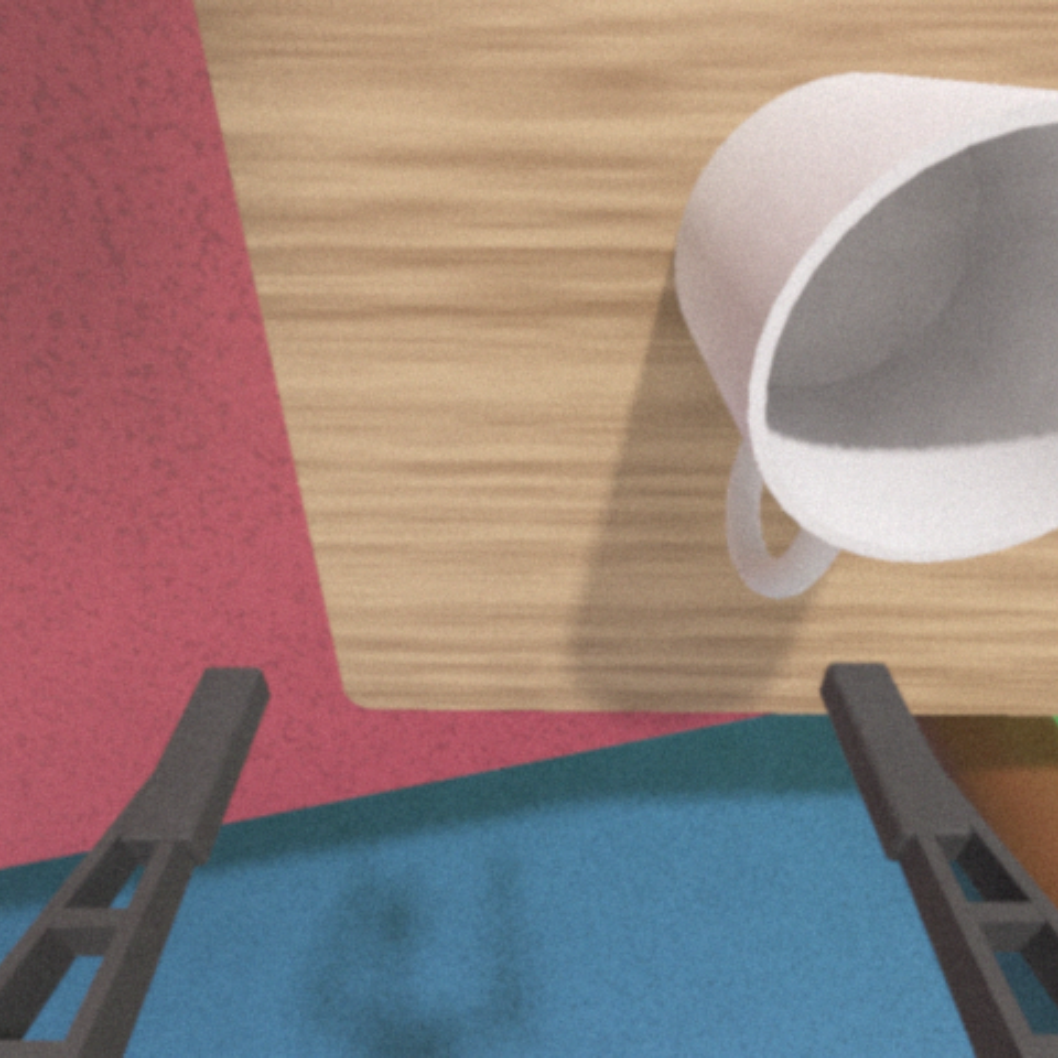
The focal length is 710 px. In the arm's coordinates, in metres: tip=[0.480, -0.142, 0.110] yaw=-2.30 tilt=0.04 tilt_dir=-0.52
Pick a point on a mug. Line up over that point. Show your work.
Mug: at (955, 309)
Where the gripper would land: (545, 378)
Error right in the image ≈ 0.117 m
Error up in the image ≈ 0.024 m
Image right, in the arm's axes = (cos(yaw), sin(yaw)) = (cos(-2.30), sin(-2.30)) = (-0.666, -0.746)
Image up, in the arm's axes = (-sin(yaw), cos(yaw)) = (0.746, -0.666)
Move = error right × image right + error up × image up = 0.117 × (-0.666, -0.746) + 0.024 × (0.746, -0.666) = (-0.060, -0.103) m
New position = tip + move = (0.480, -0.142) + (-0.060, -0.103) = (0.420, -0.245) m
Distance to move = √((-0.060)² + (-0.103)²) = 0.119 m
Already lined up (within 0.02 m)? 0.119 ≥ 0.02, so no
